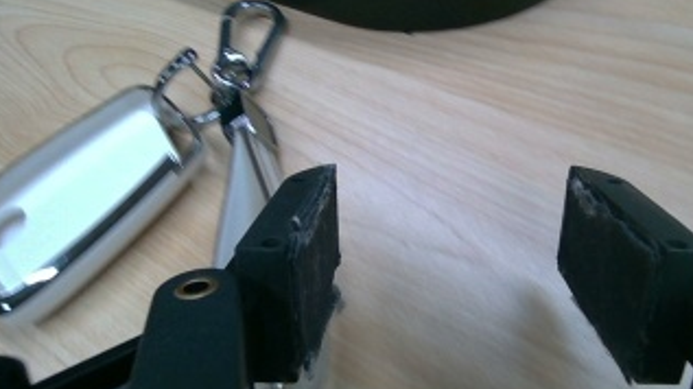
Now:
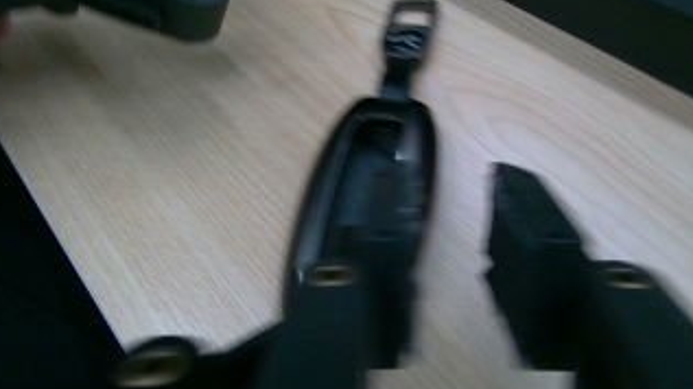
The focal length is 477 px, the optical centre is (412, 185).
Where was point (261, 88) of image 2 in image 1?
out of view
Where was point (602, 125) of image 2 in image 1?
[209, 49]
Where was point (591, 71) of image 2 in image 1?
[210, 4]
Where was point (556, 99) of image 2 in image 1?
[171, 36]
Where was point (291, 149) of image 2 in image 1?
out of view
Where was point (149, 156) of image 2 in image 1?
out of view
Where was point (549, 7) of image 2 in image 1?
out of view
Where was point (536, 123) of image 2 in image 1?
[147, 61]
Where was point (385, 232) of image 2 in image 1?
on the gripper
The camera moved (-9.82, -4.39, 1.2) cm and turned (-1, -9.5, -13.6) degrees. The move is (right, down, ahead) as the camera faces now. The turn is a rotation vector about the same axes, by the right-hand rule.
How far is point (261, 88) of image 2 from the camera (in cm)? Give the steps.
Match in image 1: out of view, so can't triangulate
Estimated depth ≈ 19.1 cm
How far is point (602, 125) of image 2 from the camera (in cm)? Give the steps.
Match in image 1: (209, 49)
Lens distortion: small
Without the rotation = (209, 49) rotated by (1, 9.5, 13.6) degrees = (332, 14)
Disparity in x = 332 − 602 = -270 px
Pixels from centre = 332 − 412 = -80 px
Depth = (focal length × move right − pixels from centre × move ahead) ÷ disparity = (477 × (-9.82) − (-80) × 1.2) ÷ (-270) = (-4684.14 − (-96)) ÷ (-270) = -4588.14 ÷ (-270) = 17.0 cm
